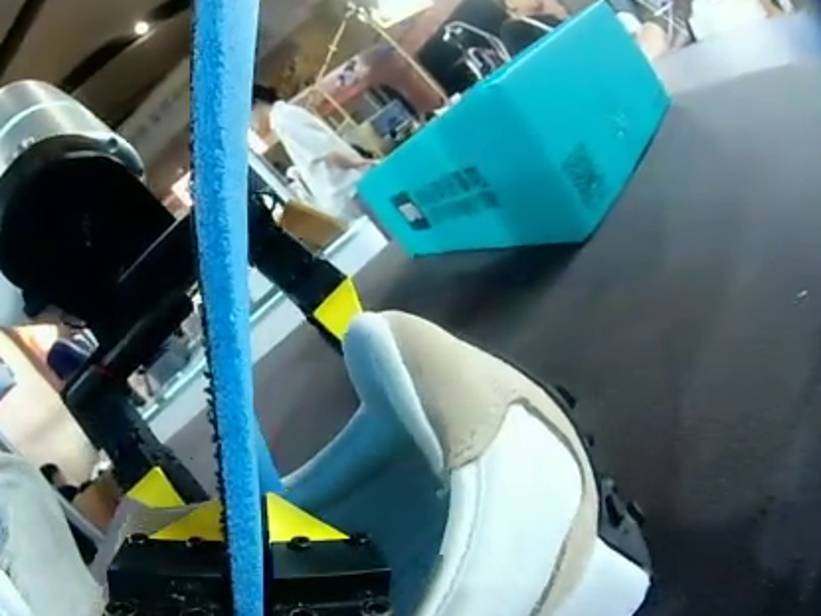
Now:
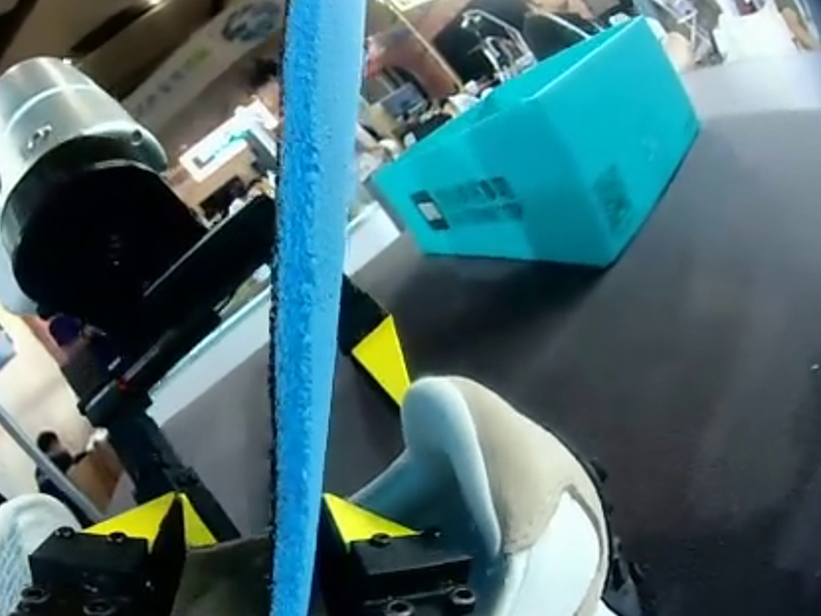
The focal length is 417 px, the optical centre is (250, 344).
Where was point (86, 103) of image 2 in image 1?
[68, 117]
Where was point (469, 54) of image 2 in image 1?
[453, 67]
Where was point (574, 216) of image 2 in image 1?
[546, 196]
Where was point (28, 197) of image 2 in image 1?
[6, 188]
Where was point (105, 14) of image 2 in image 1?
[93, 46]
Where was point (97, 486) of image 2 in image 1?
[101, 511]
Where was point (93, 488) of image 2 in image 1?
[97, 513]
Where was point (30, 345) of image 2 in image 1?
[31, 378]
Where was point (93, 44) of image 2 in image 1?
[82, 76]
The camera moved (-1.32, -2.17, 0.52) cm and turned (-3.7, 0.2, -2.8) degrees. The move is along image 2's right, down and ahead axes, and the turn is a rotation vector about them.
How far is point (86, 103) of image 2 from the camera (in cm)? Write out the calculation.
Match in image 1: (68, 117)
Lens distortion: too large to triangulate
Depth ≈ 20.7 cm
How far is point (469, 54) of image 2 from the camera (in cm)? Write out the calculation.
Match in image 1: (453, 67)
Lens distortion: too large to triangulate
Depth ≈ 416.3 cm
